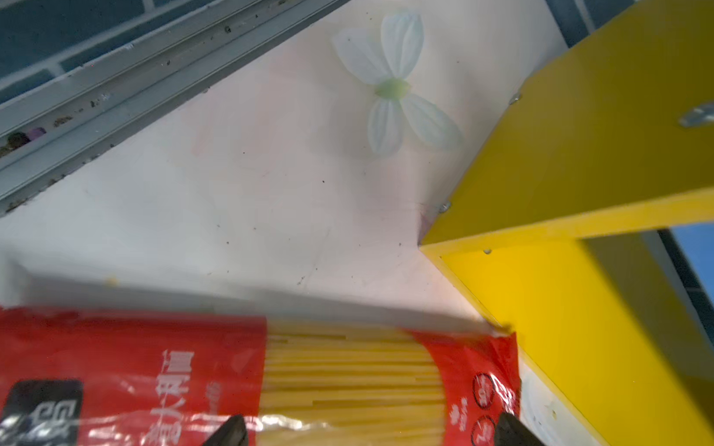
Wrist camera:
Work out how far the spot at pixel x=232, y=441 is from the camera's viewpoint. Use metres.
0.077 m
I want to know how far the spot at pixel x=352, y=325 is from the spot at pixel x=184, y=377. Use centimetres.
8.7 cm
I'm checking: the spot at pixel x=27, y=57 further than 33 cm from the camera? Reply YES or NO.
NO
